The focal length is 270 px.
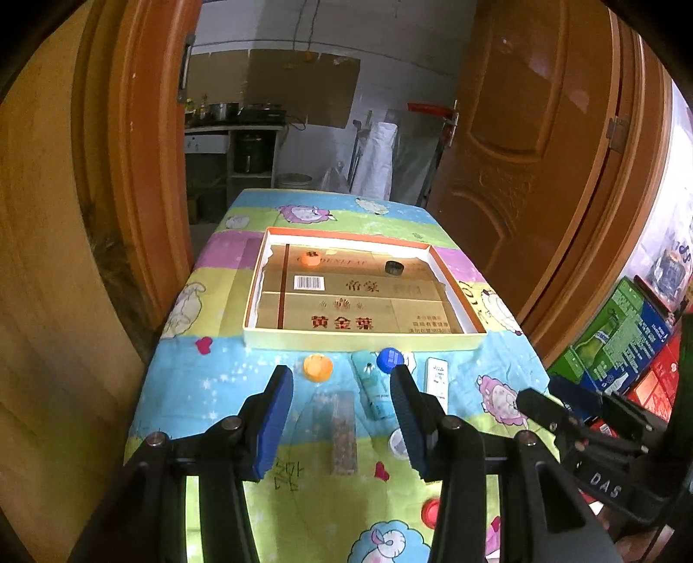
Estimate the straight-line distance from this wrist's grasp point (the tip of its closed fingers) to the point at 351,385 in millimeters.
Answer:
146

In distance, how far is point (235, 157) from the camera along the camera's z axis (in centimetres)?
153.3

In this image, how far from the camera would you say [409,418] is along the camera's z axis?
8.8 centimetres

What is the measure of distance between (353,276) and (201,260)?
0.24 m

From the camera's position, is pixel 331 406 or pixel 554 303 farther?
pixel 554 303

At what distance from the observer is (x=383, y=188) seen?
1558 millimetres

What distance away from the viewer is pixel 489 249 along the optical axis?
2.679 ft

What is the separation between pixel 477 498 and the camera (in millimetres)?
46

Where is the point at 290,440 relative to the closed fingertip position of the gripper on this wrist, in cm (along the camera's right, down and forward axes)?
(-4.7, 8.7, 8.0)

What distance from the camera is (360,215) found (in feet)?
1.99

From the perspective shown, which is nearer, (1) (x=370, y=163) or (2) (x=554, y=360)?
(2) (x=554, y=360)

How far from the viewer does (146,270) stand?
0.799 ft

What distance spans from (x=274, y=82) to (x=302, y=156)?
72.2 centimetres

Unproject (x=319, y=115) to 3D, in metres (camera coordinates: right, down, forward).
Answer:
(-0.192, -1.525, 1.778)

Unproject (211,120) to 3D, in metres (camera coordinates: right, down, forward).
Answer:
(-0.879, -1.213, 1.297)

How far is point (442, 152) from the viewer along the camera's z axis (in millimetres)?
1129

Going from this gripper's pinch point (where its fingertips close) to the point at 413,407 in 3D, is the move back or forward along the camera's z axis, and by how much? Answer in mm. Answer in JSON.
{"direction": "back", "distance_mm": 42}

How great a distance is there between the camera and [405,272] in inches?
17.34

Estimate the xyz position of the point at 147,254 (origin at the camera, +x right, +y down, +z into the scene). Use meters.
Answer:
(-0.222, -0.054, 0.237)

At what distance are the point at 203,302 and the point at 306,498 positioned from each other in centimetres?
25.9

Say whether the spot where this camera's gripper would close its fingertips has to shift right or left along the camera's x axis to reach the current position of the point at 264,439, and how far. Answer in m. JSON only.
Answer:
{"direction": "left", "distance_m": 0.025}

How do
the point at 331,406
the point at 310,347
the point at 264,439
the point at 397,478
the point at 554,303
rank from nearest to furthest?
the point at 264,439
the point at 397,478
the point at 331,406
the point at 310,347
the point at 554,303

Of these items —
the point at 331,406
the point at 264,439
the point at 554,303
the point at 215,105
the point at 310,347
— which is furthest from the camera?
the point at 215,105

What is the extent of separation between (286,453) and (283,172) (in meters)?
2.21

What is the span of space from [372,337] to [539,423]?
191 millimetres

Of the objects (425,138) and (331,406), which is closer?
(331,406)

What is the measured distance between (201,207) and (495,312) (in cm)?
198.9
